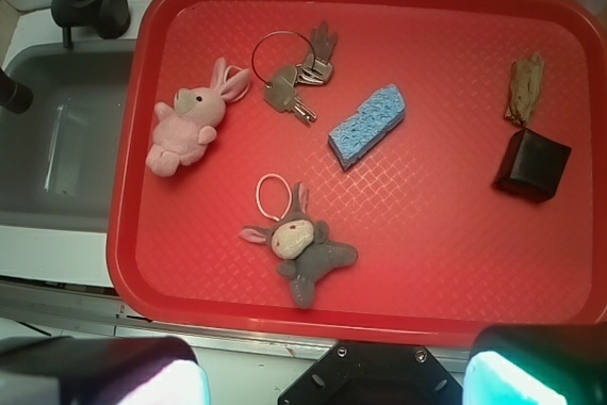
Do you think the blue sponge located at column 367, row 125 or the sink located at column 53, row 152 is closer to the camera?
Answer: The blue sponge
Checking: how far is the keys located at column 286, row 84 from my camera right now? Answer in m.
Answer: Around 0.298 metres
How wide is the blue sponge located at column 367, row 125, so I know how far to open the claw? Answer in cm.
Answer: Around 3.0 centimetres
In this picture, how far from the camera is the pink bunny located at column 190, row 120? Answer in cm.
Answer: Around 27.3 centimetres
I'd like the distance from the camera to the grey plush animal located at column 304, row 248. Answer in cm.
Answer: Around 25.9 centimetres
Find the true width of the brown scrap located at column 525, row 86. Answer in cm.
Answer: Around 2.5 centimetres
